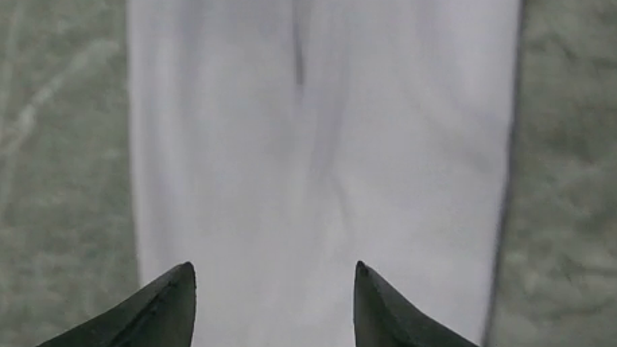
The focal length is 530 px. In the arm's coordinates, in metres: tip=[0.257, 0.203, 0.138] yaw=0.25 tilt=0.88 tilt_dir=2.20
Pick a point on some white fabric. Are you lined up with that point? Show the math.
White fabric: pixel (323, 38)
Spot straight below the gripper: (390, 232)
Gap right in the image ≈ -0.035 m
Gap up in the image ≈ 0.100 m
Image right, in the arm's axes = (cos(yaw), sin(yaw)) = (cos(0.25), sin(0.25)) = (0.969, 0.247)
Image up, in the arm's axes = (-sin(yaw), cos(yaw)) = (-0.247, 0.969)
Move = gap right × image right + gap up × image up = -0.035 × (0.969, 0.247) + 0.100 × (-0.247, 0.969) = (-0.059, 0.088) m
Target = tip + move = (0.257, 0.203) + (-0.059, 0.088) = (0.198, 0.291) m
Distance to move = √((-0.059)² + 0.088²) = 0.106 m
Lined up (within 0.02 m)? 0.106 ≥ 0.02, so no
